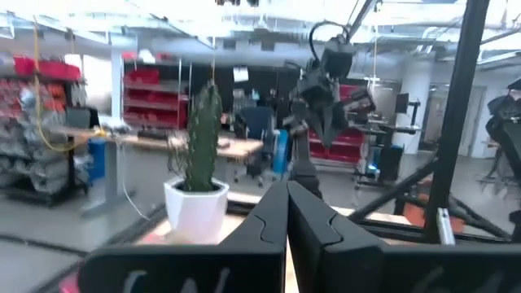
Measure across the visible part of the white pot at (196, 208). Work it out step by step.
Real size ~ 12.9 cm
Edge pixels: (167, 209), (225, 212)
Apparent size = sqrt((225 - 167)**2 + (212 - 209)**2) = 58 px
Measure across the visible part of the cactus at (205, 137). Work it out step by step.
Real size ~ 6.2 cm
Edge pixels: (188, 136), (217, 139)
Apparent size = sqrt((217 - 188)**2 + (139 - 136)**2) = 29 px
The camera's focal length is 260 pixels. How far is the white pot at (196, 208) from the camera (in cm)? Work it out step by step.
Distance = focal length * real size / apparent size = 260 * 12.9 / 58 = 57.8 cm
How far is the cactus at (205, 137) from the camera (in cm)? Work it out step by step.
Distance = focal length * real size / apparent size = 260 * 6.2 / 29 = 55.6 cm
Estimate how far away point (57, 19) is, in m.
4.73
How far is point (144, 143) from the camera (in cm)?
233.4
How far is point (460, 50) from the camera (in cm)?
63.8
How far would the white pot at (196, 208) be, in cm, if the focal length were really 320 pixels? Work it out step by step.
Distance = focal length * real size / apparent size = 320 * 12.9 / 58 = 71.2 cm
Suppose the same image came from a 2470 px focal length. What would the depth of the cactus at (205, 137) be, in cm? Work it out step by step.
Distance = focal length * real size / apparent size = 2470 * 6.2 / 29 = 528.1 cm
